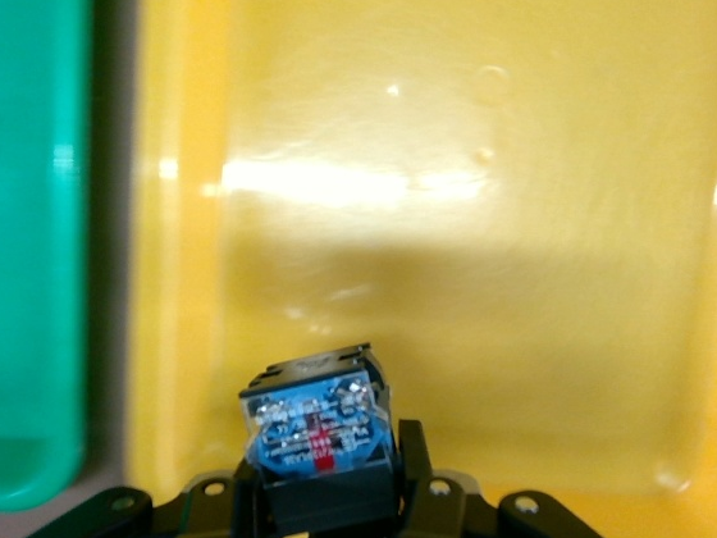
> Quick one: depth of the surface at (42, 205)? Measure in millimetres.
Approx. 216 mm
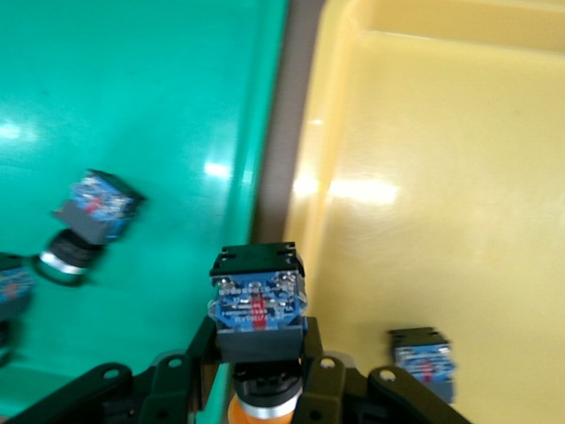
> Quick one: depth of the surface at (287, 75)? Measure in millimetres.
Approx. 235 mm
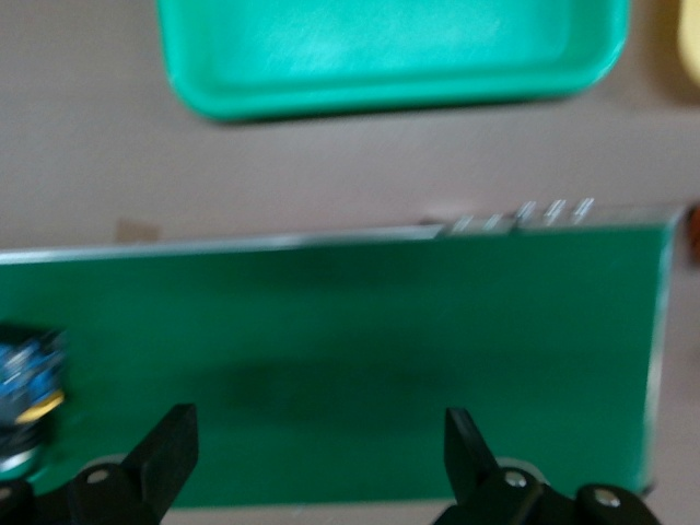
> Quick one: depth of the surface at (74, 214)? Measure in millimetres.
Approx. 278 mm
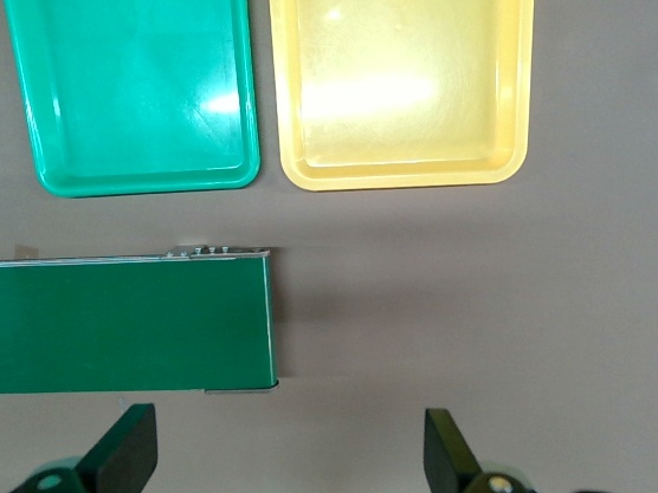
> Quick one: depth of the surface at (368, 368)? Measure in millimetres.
Approx. 575 mm
